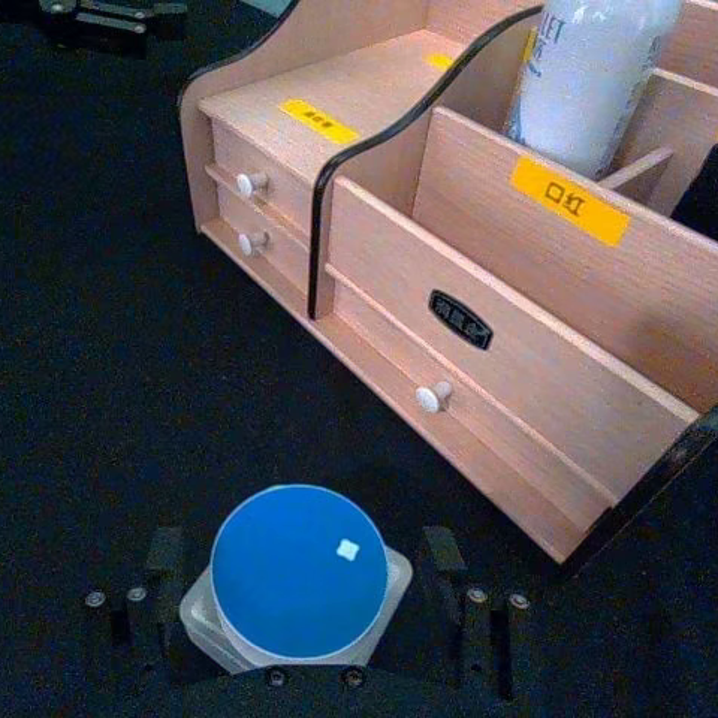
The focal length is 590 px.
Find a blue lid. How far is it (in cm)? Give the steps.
Position in the image: (299, 564)
Edge pixels: (211, 572), (386, 572)
Size in the image = 386 - 211 = 175 px
Real size: about 5.2 cm
Depth = focal length * real size / size in the image = 590 * 5.2 / 175 = 17.5 cm
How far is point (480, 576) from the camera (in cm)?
22.7
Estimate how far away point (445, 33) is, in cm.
36.8
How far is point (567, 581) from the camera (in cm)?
22.1
